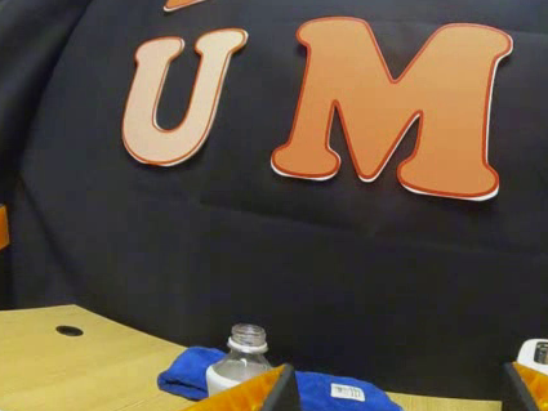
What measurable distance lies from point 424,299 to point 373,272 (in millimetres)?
89

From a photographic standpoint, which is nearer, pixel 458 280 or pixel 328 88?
pixel 458 280

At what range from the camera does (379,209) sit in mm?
584

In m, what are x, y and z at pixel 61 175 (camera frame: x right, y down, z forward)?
(-0.553, -0.075, 0.947)

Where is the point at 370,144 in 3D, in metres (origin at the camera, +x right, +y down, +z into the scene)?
(0.141, -0.102, 0.591)

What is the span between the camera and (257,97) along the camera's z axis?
27.75 inches

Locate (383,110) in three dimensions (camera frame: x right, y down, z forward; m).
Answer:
(0.160, -0.163, 0.587)

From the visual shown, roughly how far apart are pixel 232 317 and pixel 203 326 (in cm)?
6.9

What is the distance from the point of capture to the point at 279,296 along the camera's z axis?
66.0 cm

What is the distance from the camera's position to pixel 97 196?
2.836ft

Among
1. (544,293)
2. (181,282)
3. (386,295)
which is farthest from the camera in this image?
(181,282)

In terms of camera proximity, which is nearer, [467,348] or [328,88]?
[467,348]

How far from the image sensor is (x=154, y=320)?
0.773m

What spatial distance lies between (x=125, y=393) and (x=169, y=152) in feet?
1.599

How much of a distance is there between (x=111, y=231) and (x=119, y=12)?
709 mm

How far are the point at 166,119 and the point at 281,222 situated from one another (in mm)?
354

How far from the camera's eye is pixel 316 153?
63.2cm

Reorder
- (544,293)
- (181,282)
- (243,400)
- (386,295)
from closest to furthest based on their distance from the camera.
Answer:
(243,400), (544,293), (386,295), (181,282)

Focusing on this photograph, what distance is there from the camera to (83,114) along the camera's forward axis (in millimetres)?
954

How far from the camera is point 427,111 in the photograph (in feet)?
1.821

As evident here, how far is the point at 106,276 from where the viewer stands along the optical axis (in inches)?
32.66

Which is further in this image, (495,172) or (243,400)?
(495,172)

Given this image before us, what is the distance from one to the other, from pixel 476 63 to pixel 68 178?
0.918 metres
